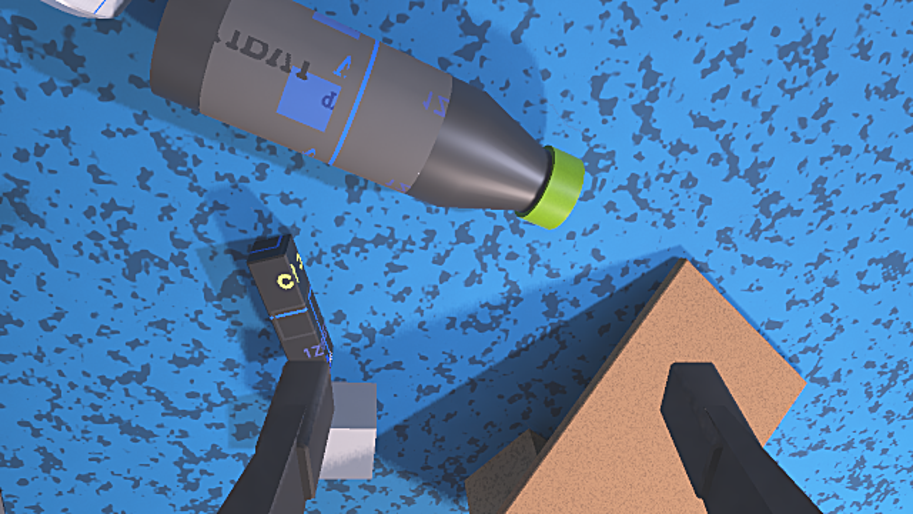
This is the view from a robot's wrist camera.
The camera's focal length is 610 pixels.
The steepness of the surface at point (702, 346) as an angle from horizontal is 22°.
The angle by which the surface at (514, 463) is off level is 90°.
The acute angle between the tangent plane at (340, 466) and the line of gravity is 90°.
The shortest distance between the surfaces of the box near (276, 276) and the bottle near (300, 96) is 1.8 inches.
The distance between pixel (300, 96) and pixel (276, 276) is 3.3 inches.
